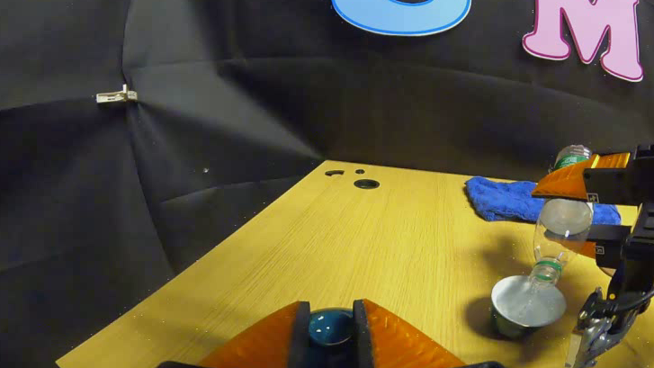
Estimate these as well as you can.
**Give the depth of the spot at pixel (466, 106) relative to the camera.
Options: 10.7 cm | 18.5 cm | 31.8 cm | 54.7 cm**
54.7 cm

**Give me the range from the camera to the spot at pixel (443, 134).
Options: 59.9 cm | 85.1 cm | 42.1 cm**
59.9 cm

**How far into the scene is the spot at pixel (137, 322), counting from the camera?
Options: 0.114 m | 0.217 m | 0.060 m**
0.217 m

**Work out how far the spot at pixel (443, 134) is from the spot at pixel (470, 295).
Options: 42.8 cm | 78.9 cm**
42.8 cm

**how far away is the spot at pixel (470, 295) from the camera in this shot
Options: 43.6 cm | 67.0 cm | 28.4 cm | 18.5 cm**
28.4 cm

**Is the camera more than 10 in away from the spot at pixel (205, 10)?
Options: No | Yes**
Yes

